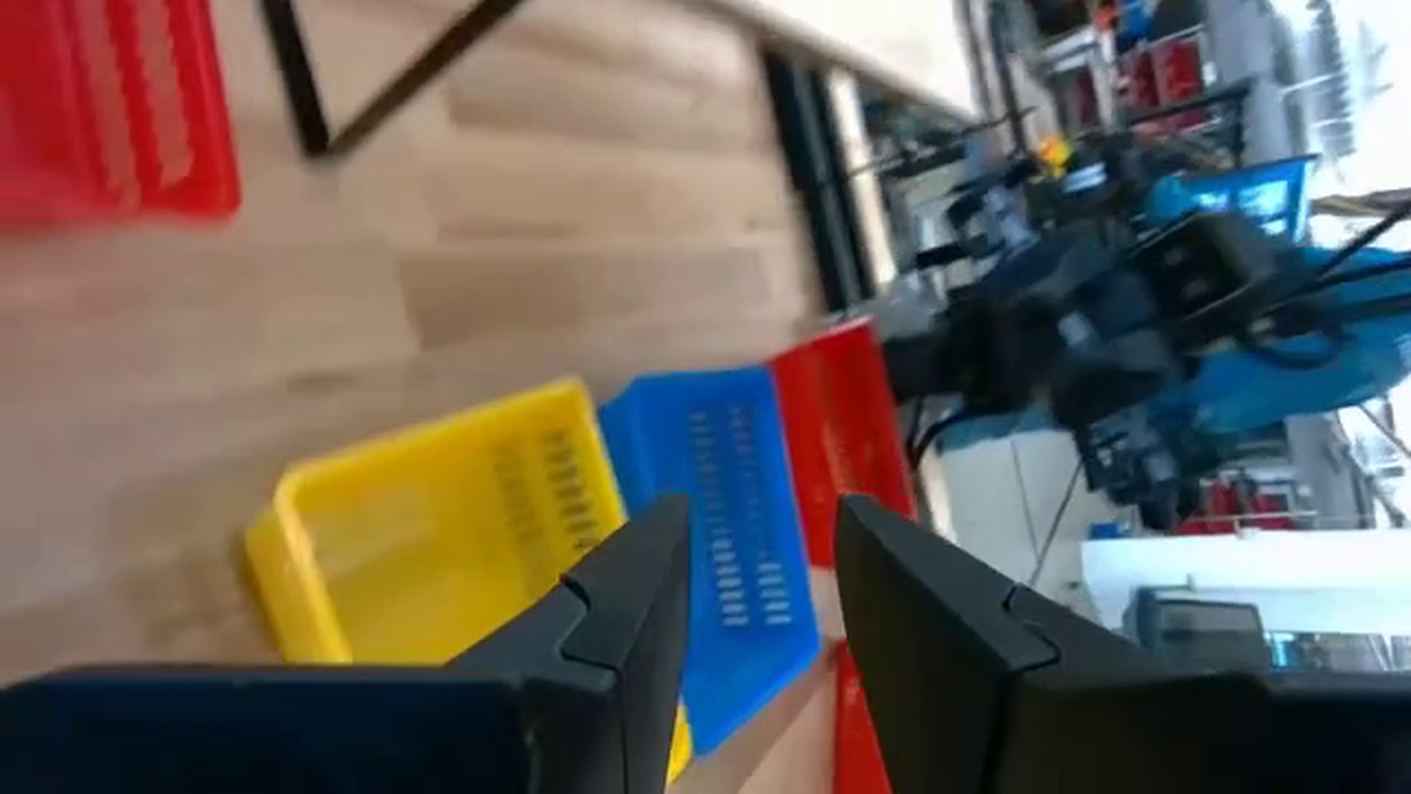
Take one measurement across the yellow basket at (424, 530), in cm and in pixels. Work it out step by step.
True span: about 11.7 cm
Edges: (261, 596), (616, 486)
Apparent span = sqrt((616 - 261)^2 + (596 - 486)^2) = 372 px
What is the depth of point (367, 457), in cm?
19.3
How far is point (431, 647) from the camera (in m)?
0.26
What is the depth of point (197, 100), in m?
0.17
